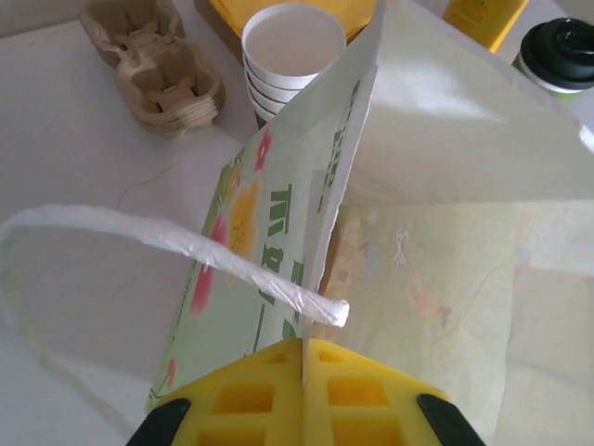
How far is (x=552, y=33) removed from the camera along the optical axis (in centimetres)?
37.5

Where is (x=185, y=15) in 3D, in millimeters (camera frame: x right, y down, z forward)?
(-161, -297, 518)

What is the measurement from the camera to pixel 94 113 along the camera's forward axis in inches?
18.01

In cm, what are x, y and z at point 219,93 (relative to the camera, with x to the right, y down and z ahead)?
(-8.6, -14.1, 39.9)

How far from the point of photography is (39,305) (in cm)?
36.6

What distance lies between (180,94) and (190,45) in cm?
5.6

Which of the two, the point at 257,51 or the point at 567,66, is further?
the point at 567,66

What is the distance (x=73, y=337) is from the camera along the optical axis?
0.355 meters

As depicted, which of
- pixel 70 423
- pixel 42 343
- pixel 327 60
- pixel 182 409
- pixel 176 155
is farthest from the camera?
pixel 176 155

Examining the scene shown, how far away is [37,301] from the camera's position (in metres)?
0.367

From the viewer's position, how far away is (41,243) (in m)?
0.390

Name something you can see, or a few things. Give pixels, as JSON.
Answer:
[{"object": "flower-printed white paper bag", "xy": [445, 167]}]

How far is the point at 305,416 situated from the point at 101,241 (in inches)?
15.71

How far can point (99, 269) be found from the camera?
0.382 metres

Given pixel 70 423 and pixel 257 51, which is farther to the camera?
pixel 70 423

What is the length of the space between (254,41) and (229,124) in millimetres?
166

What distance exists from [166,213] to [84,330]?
14.3 centimetres

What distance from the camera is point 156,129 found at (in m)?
0.398
